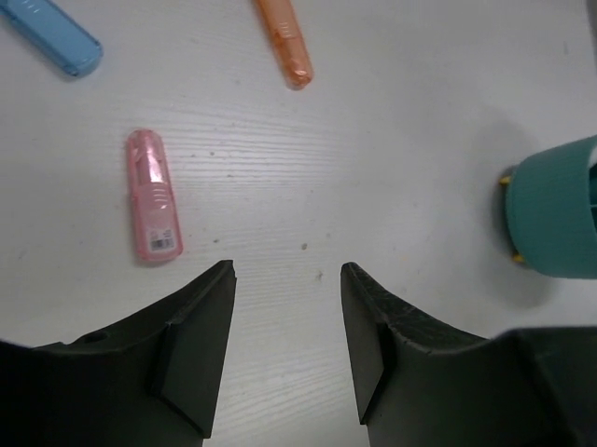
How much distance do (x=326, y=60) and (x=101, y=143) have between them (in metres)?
0.20

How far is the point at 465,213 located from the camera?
1.271 ft

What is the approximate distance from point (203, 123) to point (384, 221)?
0.18m

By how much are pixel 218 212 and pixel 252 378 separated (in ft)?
0.40

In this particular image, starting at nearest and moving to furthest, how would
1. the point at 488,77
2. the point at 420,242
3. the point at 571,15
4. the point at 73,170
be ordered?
1. the point at 73,170
2. the point at 420,242
3. the point at 488,77
4. the point at 571,15

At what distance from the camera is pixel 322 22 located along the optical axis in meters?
0.32

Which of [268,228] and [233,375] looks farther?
[268,228]

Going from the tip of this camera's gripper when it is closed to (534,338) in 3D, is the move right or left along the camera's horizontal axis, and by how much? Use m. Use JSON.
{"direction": "right", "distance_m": 0.028}

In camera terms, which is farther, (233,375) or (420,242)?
(420,242)

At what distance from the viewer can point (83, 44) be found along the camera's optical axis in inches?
8.63

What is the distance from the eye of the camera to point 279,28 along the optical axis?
28.9 centimetres

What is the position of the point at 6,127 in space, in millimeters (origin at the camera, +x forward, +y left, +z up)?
(206, 169, 58)

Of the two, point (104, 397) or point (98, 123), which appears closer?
point (104, 397)

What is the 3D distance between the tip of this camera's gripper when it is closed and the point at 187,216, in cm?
12.5

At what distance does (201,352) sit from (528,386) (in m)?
0.08

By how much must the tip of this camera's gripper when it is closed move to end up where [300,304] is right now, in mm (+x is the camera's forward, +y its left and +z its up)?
(133, -6, -43)

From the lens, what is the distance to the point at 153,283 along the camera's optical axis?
9.23 inches

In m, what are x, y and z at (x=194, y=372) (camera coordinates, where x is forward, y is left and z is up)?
(0.093, 0.027, -0.037)

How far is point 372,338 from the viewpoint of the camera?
0.08 metres

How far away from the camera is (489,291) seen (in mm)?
392

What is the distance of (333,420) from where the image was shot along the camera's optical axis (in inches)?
11.25

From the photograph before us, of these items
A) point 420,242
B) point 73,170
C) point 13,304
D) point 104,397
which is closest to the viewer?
point 104,397

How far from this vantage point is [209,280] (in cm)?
11.9

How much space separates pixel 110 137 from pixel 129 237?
6.6cm

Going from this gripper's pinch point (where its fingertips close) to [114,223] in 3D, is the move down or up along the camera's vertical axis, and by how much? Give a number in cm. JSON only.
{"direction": "up", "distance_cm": 2.0}

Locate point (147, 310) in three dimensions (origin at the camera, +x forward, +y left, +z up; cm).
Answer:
(9.4, 4.0, -2.1)

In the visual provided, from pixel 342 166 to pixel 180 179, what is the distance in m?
0.14
